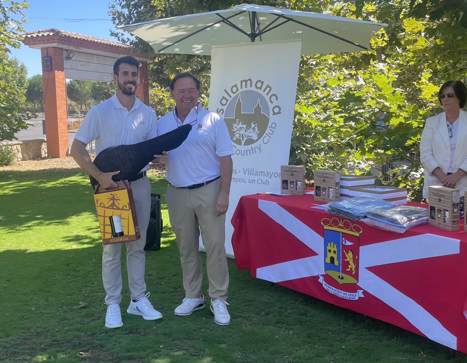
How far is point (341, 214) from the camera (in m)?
2.990
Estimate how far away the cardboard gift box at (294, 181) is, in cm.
387.5
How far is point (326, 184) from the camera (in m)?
3.455
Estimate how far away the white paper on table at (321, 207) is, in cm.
331.2
